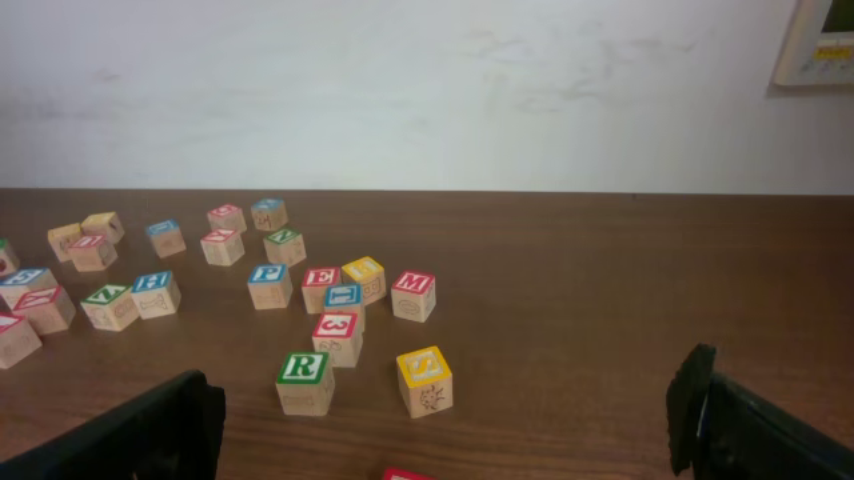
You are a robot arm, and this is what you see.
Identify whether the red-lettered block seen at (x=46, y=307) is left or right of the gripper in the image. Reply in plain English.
Aligning the TCP with the red-lettered block seen at (x=46, y=307) requires a shift to the left.
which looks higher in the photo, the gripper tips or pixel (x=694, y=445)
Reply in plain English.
The gripper tips are higher in the photo.
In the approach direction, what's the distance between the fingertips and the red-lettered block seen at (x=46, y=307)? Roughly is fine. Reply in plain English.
Along where the gripper points, the separation between its tips and the red-lettered block seen at (x=46, y=307) is 25 cm.
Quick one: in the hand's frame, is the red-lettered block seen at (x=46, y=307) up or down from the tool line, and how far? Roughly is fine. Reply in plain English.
The TCP, moving up or down in the end effector's frame to center on the red-lettered block seen at (x=46, y=307), needs to go 14 cm down.
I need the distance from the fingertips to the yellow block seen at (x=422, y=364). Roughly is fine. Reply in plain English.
The gap between the jaw tips and the yellow block seen at (x=422, y=364) is about 21 cm.
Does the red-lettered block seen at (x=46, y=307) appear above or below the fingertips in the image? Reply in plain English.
In the image, the red-lettered block seen at (x=46, y=307) is above the fingertips.
